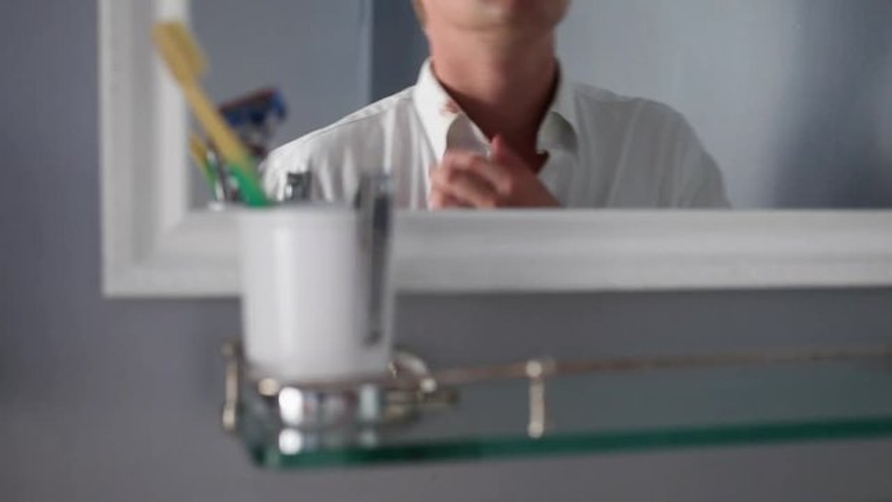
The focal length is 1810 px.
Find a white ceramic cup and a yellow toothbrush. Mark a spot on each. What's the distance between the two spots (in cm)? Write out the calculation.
White ceramic cup: pixel (310, 296), depth ≈ 97.6 cm
Yellow toothbrush: pixel (205, 108), depth ≈ 101.0 cm
Gap across the image ≈ 12.1 cm
Depth gap = 101.0 − 97.6 = 3.4 cm
Straight-line distance = √(gap across the image² + depth gap²) = √(12.1² + 3.4²) = 12.6 cm
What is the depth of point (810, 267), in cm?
115.3
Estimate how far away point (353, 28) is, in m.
1.08
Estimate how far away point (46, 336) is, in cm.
106.9
